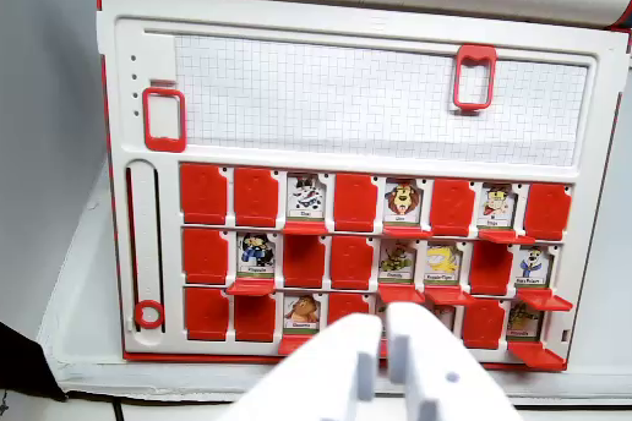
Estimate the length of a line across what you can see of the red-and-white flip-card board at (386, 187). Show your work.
True size ~ 31.1 cm
Edges: (111, 178), (600, 194)
Size in the image = sqrt((600 - 111)**2 + (194 - 178)**2) = 489 px
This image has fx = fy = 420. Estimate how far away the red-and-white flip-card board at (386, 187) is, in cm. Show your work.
Distance from the camera = focal length * true size / size in the image = 420 * 31.1 / 489 = 26.7 cm
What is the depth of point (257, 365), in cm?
29.9
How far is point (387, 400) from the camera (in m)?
0.309
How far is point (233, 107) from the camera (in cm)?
25.5
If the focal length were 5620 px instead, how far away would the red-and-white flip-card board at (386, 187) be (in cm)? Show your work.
Distance from the camera = focal length * true size / size in the image = 5620 * 31.1 / 489 = 357.4 cm
